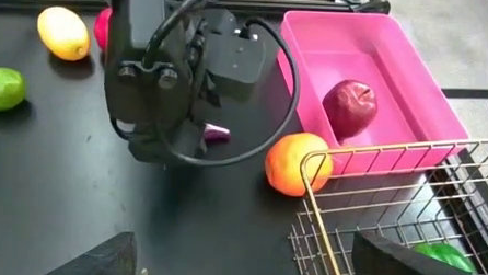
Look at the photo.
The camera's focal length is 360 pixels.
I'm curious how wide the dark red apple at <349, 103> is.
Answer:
6.1 cm
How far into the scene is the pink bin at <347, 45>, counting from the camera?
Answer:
58.0 cm
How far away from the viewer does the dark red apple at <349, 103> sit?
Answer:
42.6 cm
